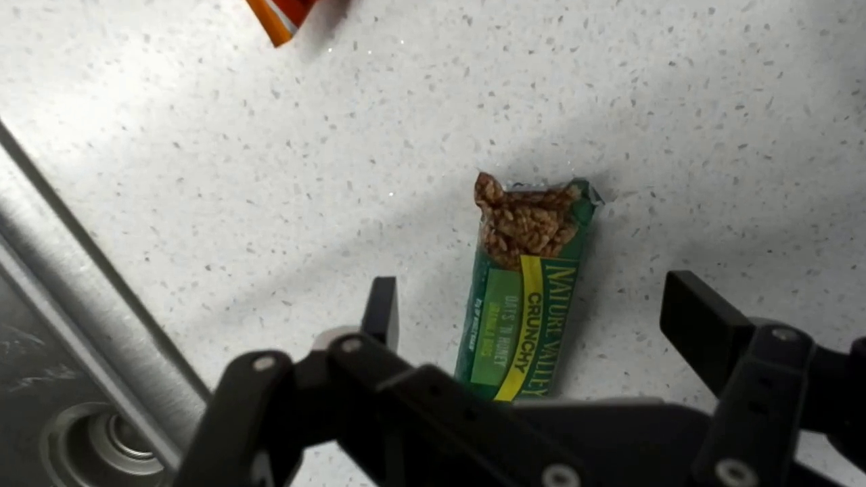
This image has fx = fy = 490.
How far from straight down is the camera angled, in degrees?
18 deg
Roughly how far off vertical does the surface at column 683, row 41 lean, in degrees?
90 deg
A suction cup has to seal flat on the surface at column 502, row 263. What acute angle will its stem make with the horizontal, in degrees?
87 deg
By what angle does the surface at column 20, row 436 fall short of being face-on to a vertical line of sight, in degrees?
3 deg
